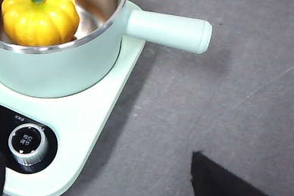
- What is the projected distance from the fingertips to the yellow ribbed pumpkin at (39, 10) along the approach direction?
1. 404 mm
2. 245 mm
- 2.
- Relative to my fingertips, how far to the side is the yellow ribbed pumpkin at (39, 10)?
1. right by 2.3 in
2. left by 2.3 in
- 2.
